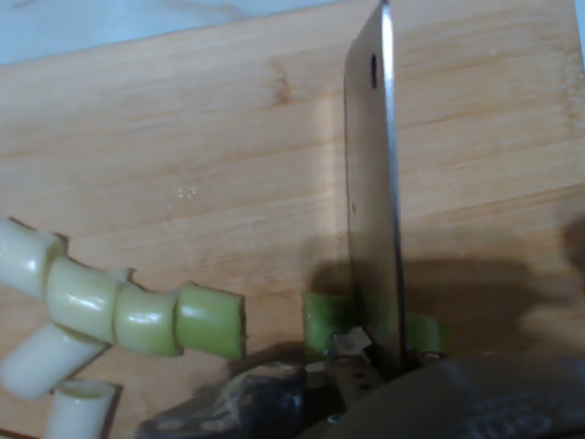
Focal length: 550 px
Q1. Next, the distance between the spot at (84, 73) and the spot at (121, 144). Use cm. Tell me briefly.
A1. About 3.3 cm.

Q2. Distance between the spot at (347, 253) and the spot at (488, 304) please
Use cm. Answer in a sentence.
A2. It comes to 6.7 cm.

Q3. Give the 3D distance separating the spot at (424, 284) and the spot at (213, 54). Use cm. Answer in a sentence.
A3. I get 13.5 cm.

Q4. Is the spot at (424, 284) more distant from the camera than 40 cm?
A4. No.

Q5. Less than 10 cm from the camera: is that where the spot at (347, 253) is?
A5. No.

Q6. What is the depth value of the spot at (121, 144)? Use cm. Tell me briefly.
A6. 23.2 cm from the camera.

